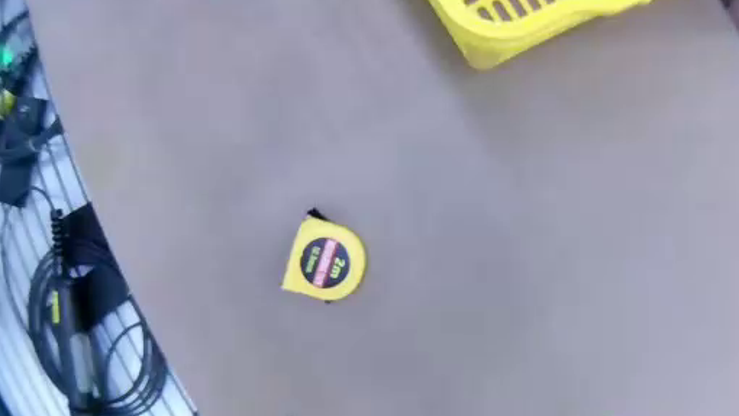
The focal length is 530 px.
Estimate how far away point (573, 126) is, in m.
0.404
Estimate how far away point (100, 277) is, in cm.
54.8
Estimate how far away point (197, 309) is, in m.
0.419
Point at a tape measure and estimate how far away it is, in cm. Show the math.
Position in the image: (326, 265)
Opposite edges: (317, 297), (338, 224)
Size in the image = √((338 − 317)² + (297 − 224)²) = 76 px
Actual size ≈ 5.8 cm
Distance from the camera = focal length × actual size / size in the image = 530 × 5.8 / 76 = 40.4 cm
